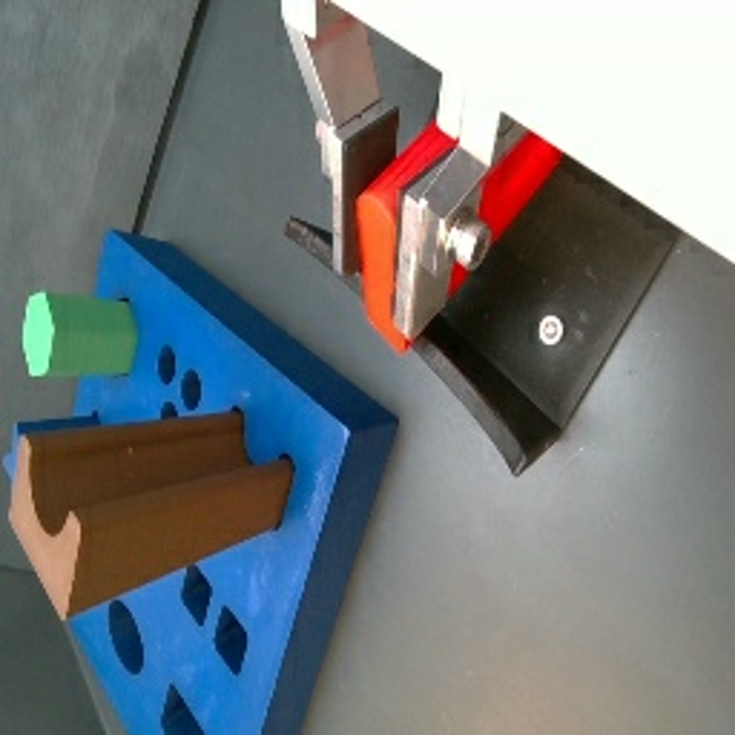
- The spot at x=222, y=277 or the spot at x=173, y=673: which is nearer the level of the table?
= spot at x=222, y=277
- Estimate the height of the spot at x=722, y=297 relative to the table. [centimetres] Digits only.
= 0.0
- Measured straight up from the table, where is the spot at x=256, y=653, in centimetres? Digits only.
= 5.0
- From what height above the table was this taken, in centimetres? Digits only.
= 22.1
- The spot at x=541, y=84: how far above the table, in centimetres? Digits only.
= 14.7
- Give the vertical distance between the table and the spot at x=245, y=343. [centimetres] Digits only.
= 4.8
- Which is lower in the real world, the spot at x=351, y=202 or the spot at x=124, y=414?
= spot at x=124, y=414
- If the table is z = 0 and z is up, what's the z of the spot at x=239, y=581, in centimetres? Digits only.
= 5.0
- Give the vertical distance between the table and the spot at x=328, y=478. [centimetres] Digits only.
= 4.9
